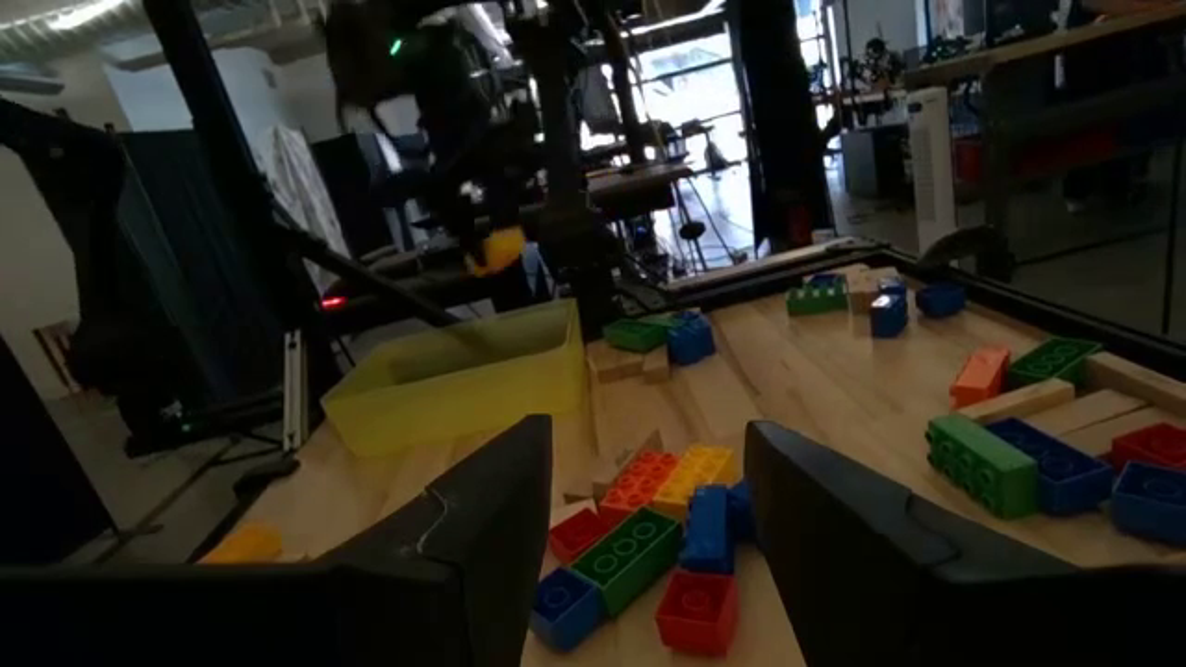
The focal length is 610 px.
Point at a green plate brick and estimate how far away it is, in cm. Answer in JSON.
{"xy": [627, 558], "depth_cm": 33.5}
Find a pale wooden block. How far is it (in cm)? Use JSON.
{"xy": [1040, 397], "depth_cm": 37.6}
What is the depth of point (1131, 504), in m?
0.285
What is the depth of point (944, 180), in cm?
289.1
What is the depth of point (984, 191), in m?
2.926
